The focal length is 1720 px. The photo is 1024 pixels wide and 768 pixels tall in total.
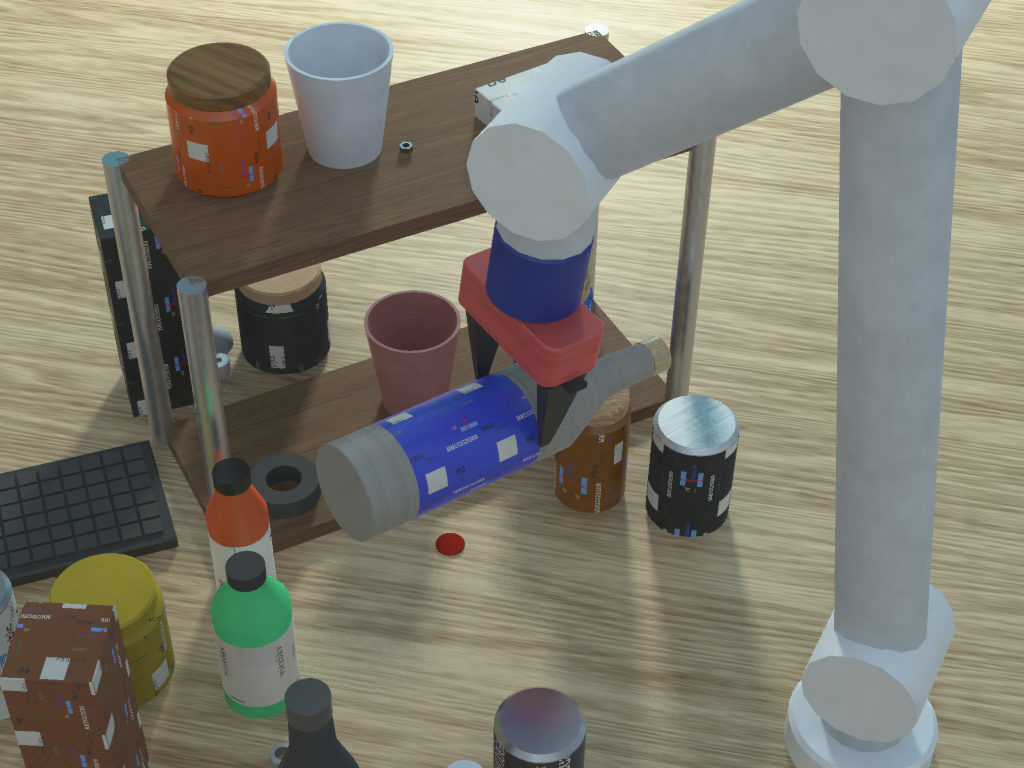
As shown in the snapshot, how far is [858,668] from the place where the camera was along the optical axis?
123.3cm

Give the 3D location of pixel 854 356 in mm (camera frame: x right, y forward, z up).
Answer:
(215, 1082, 17)

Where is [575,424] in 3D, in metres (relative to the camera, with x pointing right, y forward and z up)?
(0.048, 1.308, -0.031)

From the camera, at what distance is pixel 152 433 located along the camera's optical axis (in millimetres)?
1591

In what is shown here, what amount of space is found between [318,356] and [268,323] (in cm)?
7.1

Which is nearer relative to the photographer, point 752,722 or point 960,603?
point 752,722

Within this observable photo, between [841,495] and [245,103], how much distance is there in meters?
0.530

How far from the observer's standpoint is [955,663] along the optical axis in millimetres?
1421

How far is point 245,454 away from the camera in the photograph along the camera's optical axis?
5.146 ft

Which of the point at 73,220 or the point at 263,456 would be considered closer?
the point at 263,456

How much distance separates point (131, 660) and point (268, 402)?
0.353 metres

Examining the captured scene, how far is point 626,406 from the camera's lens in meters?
1.471

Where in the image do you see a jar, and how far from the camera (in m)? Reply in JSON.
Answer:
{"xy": [285, 321], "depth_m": 1.618}

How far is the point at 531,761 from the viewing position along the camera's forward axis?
1.204 metres

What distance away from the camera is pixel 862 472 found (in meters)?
1.135

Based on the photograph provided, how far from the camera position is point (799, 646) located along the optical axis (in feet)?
4.698

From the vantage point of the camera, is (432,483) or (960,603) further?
(960,603)

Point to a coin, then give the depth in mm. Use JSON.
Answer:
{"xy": [450, 544], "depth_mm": 1509}

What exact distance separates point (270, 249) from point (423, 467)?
214 millimetres
